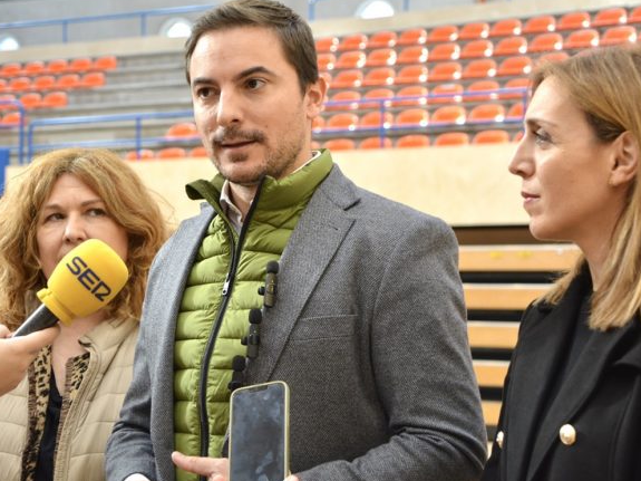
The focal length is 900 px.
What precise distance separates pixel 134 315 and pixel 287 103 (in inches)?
29.2

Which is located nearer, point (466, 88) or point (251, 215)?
point (251, 215)

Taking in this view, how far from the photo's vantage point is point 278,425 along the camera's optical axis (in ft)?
3.52

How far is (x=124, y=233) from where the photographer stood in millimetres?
2140

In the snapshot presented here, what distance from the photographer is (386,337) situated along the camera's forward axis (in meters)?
1.47

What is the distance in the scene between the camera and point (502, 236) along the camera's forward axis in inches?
246

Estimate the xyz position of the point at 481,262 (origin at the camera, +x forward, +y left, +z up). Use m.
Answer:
(6.04, -1.08, -0.15)

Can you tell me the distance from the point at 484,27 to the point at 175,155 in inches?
154

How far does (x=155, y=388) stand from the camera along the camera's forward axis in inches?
64.5

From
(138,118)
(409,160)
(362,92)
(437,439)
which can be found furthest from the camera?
(362,92)

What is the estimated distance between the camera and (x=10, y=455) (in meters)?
1.92

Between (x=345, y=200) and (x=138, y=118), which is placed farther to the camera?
(x=138, y=118)

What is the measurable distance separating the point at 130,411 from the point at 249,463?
77 cm

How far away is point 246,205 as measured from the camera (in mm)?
1669

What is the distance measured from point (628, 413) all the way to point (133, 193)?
4.34ft

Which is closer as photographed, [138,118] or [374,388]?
[374,388]

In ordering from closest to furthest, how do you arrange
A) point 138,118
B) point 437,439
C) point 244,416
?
point 244,416, point 437,439, point 138,118

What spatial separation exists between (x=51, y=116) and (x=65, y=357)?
933 cm

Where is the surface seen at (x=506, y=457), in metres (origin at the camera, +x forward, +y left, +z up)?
(1.35, -0.28, -0.33)

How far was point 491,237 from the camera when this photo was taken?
6275mm

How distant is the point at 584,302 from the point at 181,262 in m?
0.76

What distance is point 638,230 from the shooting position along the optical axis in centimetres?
124

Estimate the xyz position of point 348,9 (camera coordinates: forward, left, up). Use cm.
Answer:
(1315, -41, 338)
